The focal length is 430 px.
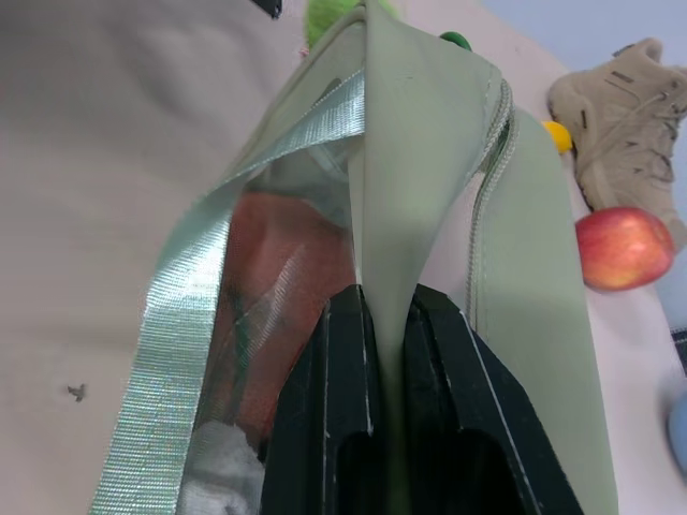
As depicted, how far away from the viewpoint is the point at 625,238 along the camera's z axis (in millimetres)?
372

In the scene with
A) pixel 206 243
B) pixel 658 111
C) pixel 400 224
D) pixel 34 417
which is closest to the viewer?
pixel 400 224

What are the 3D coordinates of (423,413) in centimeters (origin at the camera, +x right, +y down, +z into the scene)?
(1.2, 2.3, 6.1)

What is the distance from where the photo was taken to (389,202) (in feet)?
0.289

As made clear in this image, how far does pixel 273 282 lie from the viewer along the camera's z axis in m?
0.135

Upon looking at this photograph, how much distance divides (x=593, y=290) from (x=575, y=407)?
37.7 centimetres

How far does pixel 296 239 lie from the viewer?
14.1cm

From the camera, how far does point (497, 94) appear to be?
0.121 metres

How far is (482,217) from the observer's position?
4.22 inches

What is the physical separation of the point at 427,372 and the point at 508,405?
1.2cm

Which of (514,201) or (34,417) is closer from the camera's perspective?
(514,201)

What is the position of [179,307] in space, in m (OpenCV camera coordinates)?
(-0.043, 0.014, 0.114)

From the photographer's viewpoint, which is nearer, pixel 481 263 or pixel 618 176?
pixel 481 263

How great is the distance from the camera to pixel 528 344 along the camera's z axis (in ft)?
0.344

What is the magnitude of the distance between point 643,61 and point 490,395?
1.841 ft

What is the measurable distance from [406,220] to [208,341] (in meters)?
0.063

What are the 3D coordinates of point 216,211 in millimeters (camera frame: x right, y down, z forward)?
(-35, -12, 120)

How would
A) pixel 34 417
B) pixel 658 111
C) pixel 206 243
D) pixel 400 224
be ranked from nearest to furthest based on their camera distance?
1. pixel 400 224
2. pixel 206 243
3. pixel 34 417
4. pixel 658 111

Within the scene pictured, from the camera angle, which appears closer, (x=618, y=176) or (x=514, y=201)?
(x=514, y=201)

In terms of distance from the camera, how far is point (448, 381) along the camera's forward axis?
6.2 cm

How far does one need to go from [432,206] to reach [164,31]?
0.277 meters

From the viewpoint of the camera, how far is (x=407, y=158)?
9.3 cm

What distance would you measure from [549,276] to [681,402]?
410 mm
